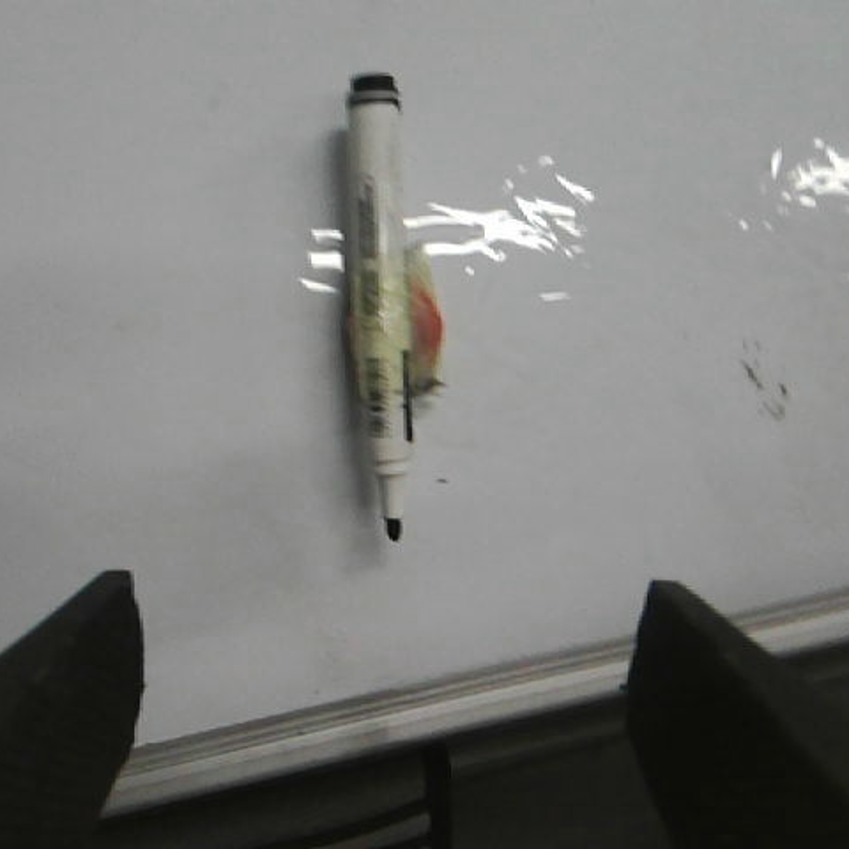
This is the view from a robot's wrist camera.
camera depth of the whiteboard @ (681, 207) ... 0.28 metres
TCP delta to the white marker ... left: 0.00 metres, up: 0.00 metres, forward: 0.14 metres
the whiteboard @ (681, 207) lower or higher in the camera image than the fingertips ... higher
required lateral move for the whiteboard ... right
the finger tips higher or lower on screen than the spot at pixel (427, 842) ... higher
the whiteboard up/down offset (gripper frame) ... up: 0.03 metres
